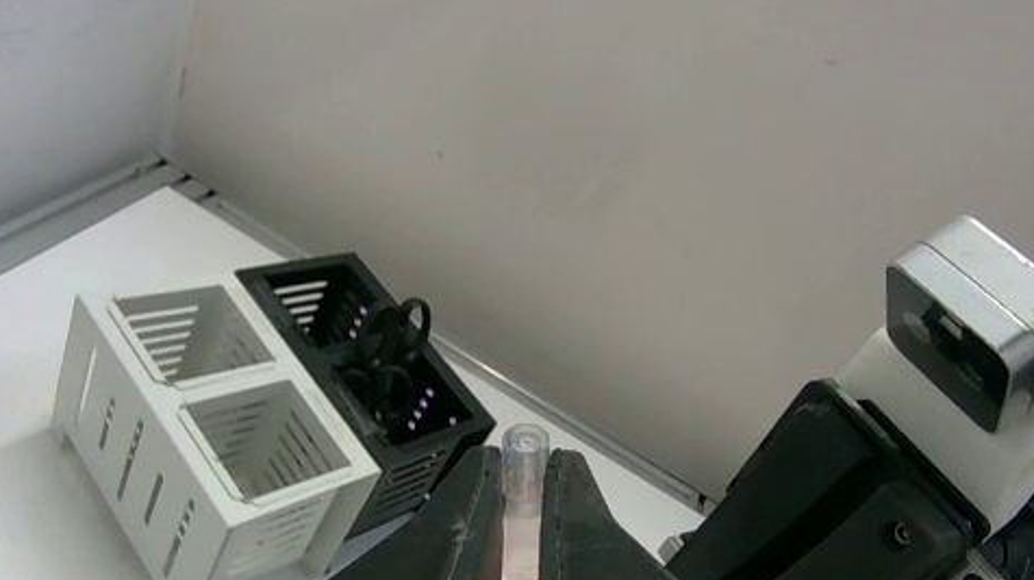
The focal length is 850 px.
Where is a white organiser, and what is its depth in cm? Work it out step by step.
Position in the image: (248, 439)
Opposite edges: (118, 296), (291, 564)
Apparent size = √((291 - 118)² + (564 - 296)²) = 319 px
Actual size ≈ 20.3 cm
Distance from the camera = focal length · actual size / apparent size = 850 · 20.3 / 319 = 54.1 cm
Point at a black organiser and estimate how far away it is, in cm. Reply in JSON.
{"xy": [320, 303], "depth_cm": 66.7}
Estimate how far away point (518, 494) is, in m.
0.13
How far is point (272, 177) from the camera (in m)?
0.87
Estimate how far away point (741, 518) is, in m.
0.23
